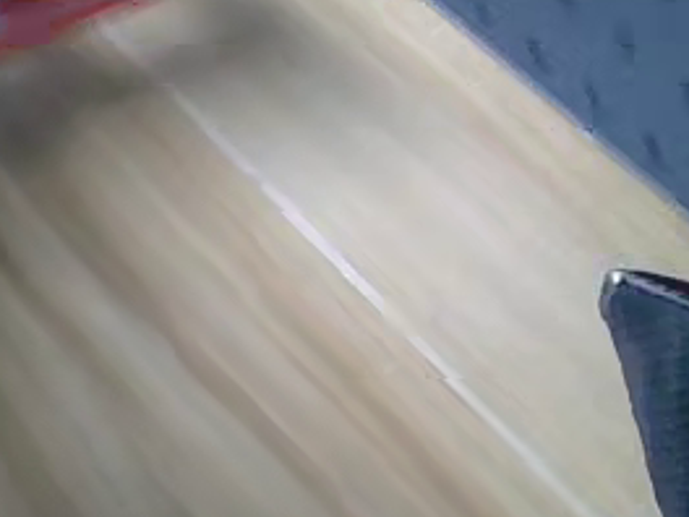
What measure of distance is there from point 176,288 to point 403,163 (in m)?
0.084

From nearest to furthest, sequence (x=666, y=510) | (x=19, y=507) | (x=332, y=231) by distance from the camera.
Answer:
(x=666, y=510), (x=19, y=507), (x=332, y=231)

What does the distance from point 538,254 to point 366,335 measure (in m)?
0.060

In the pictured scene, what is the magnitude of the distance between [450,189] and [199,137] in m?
0.078

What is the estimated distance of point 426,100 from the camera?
1.111 ft

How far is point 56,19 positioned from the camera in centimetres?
31.0

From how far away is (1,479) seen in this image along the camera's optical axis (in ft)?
0.816

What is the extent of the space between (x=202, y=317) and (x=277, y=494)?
54mm

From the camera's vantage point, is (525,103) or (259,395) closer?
(259,395)

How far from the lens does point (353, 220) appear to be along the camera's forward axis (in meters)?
0.311

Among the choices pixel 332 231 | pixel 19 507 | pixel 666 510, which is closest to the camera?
pixel 666 510

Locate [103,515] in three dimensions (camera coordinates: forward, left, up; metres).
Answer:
(0.250, 0.060, -0.064)

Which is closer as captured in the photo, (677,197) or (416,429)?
(416,429)

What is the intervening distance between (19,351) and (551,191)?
0.549 feet

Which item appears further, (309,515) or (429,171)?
(429,171)

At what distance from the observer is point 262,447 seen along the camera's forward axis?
0.877 ft

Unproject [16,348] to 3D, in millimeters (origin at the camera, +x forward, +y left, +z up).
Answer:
(268, 89, -24)

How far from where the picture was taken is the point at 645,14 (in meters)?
0.332

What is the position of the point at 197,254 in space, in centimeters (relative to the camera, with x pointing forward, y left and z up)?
(29.4, 4.3, 0.1)

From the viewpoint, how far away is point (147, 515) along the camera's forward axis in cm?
25.2

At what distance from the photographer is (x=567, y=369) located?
297 mm

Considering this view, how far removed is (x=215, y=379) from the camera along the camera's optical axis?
0.275m

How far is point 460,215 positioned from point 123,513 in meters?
0.135
